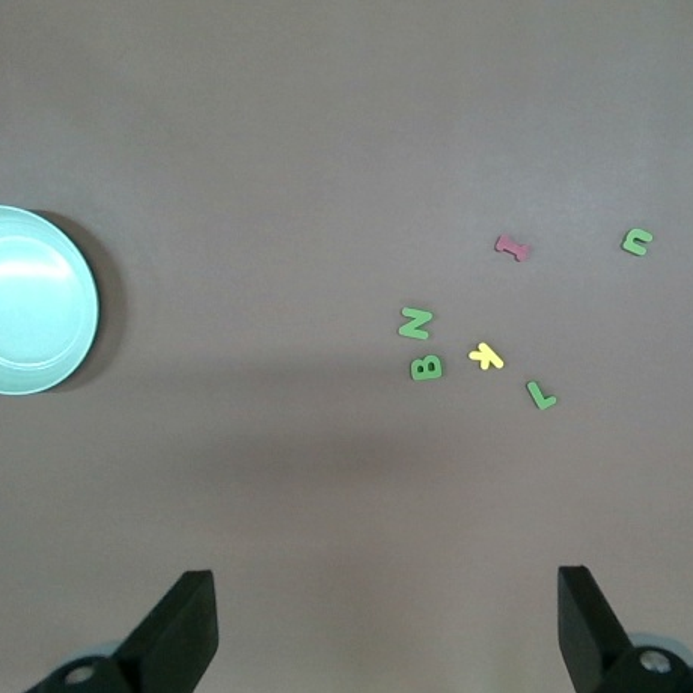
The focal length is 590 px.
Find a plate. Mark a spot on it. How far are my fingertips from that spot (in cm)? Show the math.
Where the fingertips would meet: at (388, 576), depth ≈ 16.4 cm
Plate: at (20, 297), depth ≈ 59.6 cm
Forward = object depth - fingertip depth = 59.6 - 16.4 = 43.2 cm
Right of the fingertips ≈ -40.9 cm
Down from the fingertips ≈ -12.8 cm
Distance = sqrt(forward^2 + right^2 + down^2) = sqrt(43.2^2 + (-40.9)^2 + (-12.8)^2) = 60.9 cm
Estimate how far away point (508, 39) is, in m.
0.54
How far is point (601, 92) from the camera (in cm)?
54.5
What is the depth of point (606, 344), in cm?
58.6
